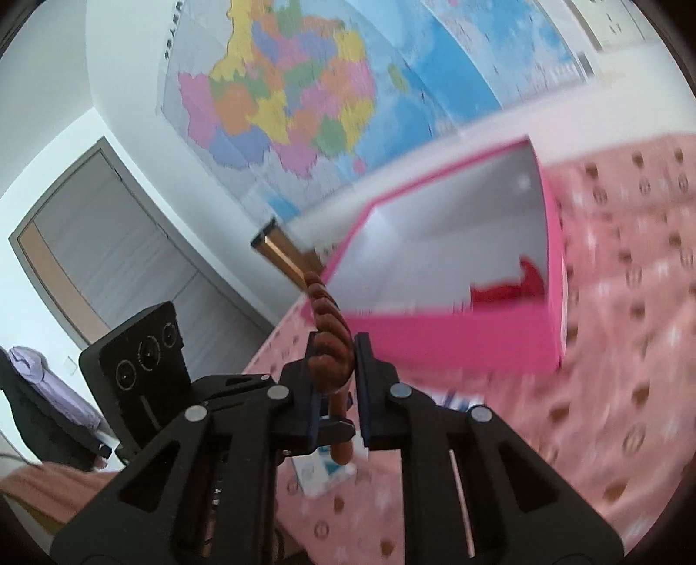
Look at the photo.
What's the camera depth reading for the door seen at (109,252)?
[1] 376 centimeters [2] 58 centimeters [3] 108 centimeters [4] 202 centimeters
-> 3
What's the camera depth reading for pixel (495,197)?
[1] 15 centimeters [2] 32 centimeters [3] 70 centimeters [4] 152 centimeters
-> 2
What's the camera depth reading for pixel (115,211)?
[1] 184 centimeters [2] 111 centimeters
-> 2
What's the camera depth reading for the wall map seen at (283,96)?
[1] 84 centimeters [2] 41 centimeters
-> 2
What's the camera depth reading for the small printed package seen at (322,470)?
[1] 23 centimeters [2] 58 centimeters [3] 36 centimeters [4] 92 centimeters
-> 1
What's the camera depth reading for pixel (173,137)?
[1] 73 centimeters [2] 123 centimeters
-> 1
What distance separates the wall map seen at (283,96) from the small printed package seen at (322,470)?
[1] 115 centimeters [2] 57 centimeters
-> 2
Would you say pixel (148,194) sits under 50 centimeters away from the camera?
[1] Yes [2] No
-> 2
